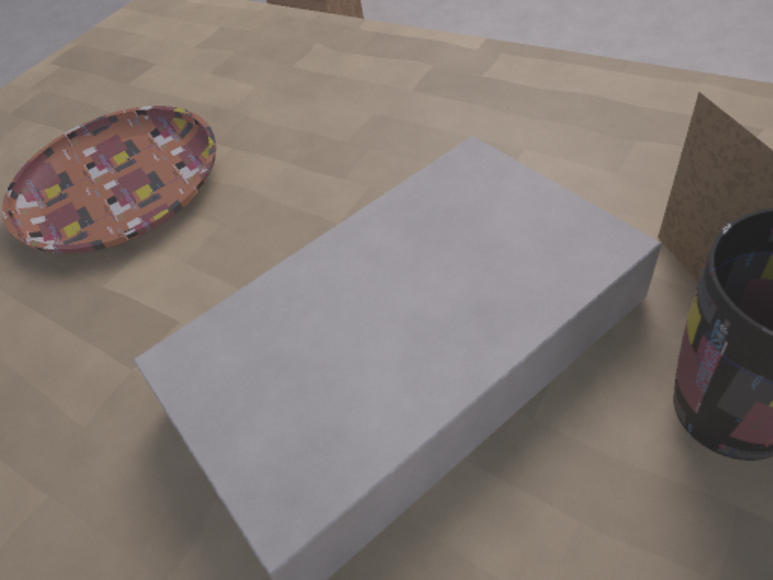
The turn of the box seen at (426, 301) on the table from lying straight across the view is 39°.
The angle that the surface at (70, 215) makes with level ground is 0°.
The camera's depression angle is 50°.
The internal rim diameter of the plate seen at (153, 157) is 15.2 centimeters.
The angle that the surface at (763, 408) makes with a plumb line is 4°.
